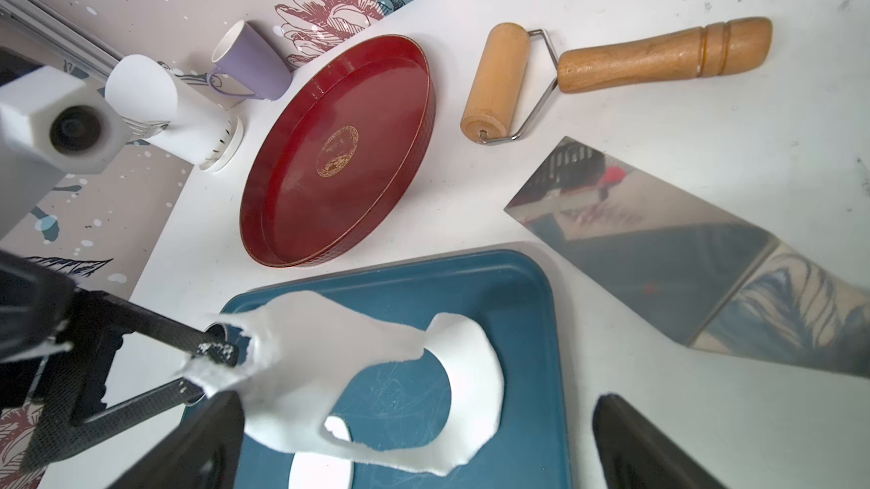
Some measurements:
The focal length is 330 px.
Scanning sideways across the image, starting from which edge, right or left, would the wooden rolling pin near (722, 48) turn up later?
left
Would nudging the camera rightward bring the wooden rolling pin near (722, 48) closer to the middle of the view?
yes
